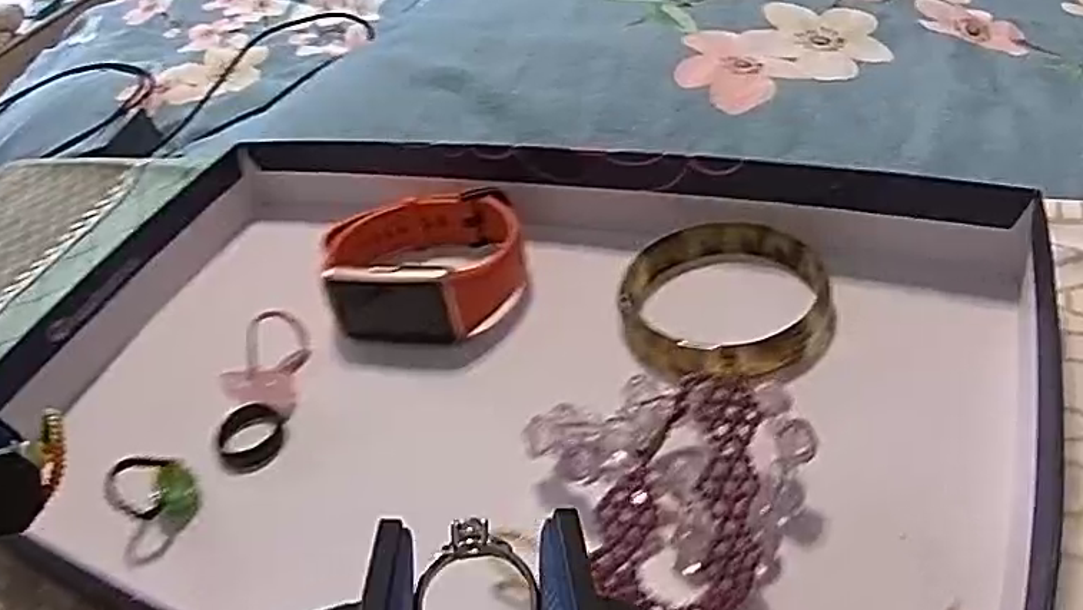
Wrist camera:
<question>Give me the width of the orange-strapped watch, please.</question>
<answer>Around 0.061 m</answer>
